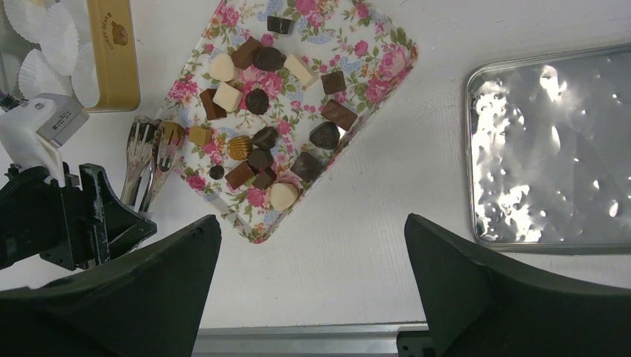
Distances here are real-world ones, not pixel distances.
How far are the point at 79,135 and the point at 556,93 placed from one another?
1.974 feet

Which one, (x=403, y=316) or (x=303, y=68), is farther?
(x=403, y=316)

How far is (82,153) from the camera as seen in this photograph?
0.477 metres

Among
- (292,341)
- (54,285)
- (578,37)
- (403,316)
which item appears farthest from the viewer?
(292,341)

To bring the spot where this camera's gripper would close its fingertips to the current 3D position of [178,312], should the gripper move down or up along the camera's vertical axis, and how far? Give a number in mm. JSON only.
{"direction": "down", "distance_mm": 25}

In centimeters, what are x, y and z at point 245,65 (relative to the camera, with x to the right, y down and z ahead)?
(-8.0, -13.1, 36.5)

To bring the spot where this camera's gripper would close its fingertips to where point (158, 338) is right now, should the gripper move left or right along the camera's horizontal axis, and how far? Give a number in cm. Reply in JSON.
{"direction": "left", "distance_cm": 4.3}

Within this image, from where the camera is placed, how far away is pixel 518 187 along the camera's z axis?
0.318 meters

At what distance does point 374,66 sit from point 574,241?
26.4 cm

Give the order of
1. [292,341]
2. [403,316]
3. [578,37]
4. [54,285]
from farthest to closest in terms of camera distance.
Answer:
[292,341]
[403,316]
[578,37]
[54,285]

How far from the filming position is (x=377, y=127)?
34.7 cm

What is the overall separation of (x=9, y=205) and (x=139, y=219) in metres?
0.114

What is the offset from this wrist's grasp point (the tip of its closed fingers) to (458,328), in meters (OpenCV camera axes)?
(0.044, 0.026, -0.054)

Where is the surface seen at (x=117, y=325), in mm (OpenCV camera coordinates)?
(-45, 33, 73)

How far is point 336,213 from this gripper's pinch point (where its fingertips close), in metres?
0.232

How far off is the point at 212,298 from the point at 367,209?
263 mm

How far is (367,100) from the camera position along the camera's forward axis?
0.342 m

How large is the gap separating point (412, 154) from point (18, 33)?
53.1 centimetres

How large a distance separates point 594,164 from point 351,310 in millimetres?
296

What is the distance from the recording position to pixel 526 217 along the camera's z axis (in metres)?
0.321

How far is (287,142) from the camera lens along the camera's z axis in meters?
0.376

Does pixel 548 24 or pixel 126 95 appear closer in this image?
pixel 548 24

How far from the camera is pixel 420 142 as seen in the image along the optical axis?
0.338 m

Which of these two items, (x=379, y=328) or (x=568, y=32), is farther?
(x=379, y=328)

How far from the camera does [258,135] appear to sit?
0.371 m

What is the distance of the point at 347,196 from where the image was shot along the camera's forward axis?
37.2 cm

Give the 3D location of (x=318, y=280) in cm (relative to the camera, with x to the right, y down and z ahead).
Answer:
(0.4, 12.5, 40.2)
